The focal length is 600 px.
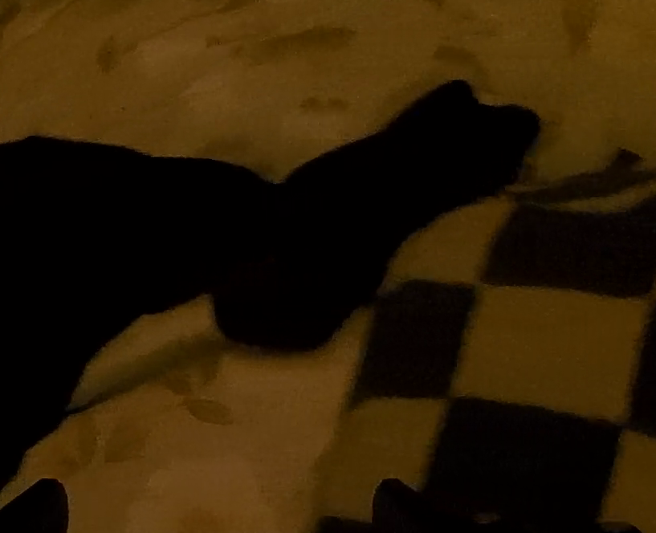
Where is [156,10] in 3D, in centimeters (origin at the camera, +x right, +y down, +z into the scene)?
(-9.1, -15.1, 31.4)

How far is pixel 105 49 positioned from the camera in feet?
1.032

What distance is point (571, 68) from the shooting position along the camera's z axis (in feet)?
0.908

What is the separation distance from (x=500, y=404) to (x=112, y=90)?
0.257 metres

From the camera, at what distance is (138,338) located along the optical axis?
272mm

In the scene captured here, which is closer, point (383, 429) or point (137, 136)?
point (383, 429)

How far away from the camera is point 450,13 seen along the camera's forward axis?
0.288m

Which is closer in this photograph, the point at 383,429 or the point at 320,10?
the point at 383,429

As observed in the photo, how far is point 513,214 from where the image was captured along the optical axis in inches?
8.24

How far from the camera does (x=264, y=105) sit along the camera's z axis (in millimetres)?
285

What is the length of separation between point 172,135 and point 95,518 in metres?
0.192

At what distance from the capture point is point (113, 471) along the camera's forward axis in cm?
25.1

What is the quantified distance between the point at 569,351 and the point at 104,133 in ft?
0.830

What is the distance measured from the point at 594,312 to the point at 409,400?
0.215ft

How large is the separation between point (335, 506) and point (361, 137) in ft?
0.552

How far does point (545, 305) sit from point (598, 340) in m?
0.021

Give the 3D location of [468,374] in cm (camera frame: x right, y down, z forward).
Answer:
(4.4, 3.2, 18.0)

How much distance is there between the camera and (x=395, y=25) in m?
0.289

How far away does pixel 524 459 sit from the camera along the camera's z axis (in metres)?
0.159

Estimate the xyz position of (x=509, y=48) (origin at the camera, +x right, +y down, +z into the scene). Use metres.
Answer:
(0.095, -0.112, 0.282)
